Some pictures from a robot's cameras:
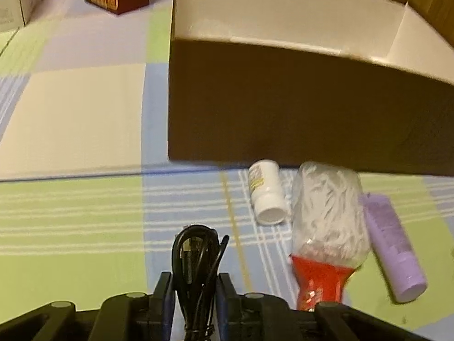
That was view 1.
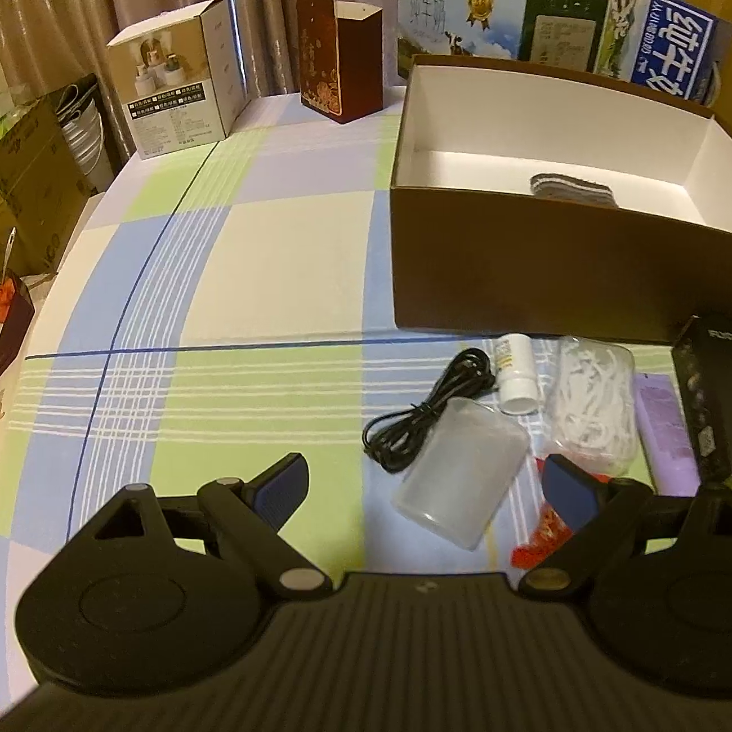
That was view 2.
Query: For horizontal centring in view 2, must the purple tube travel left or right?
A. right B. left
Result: B.
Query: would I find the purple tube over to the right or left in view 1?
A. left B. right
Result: B.
